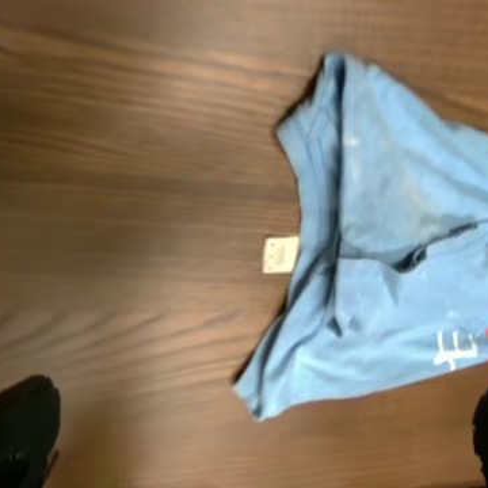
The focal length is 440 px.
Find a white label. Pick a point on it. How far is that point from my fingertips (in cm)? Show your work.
Where the fingertips would meet: at (265, 400), depth ≈ 9.5 cm
White label: at (282, 246), depth ≈ 29.8 cm
Ahead = object depth - fingertip depth = 29.8 - 9.5 = 20.3 cm
Right of the fingertips ≈ 1.0 cm
Down from the fingertips ≈ -3.3 cm
Straight-line distance = sqrt(ahead^2 + right^2 + down^2) = sqrt(20.3^2 + 1.0^2 + (-3.3)^2) = 20.6 cm
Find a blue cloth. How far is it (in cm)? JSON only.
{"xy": [468, 266], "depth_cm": 31.0}
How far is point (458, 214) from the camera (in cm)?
30.7
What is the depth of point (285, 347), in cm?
31.7
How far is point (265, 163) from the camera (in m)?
0.275
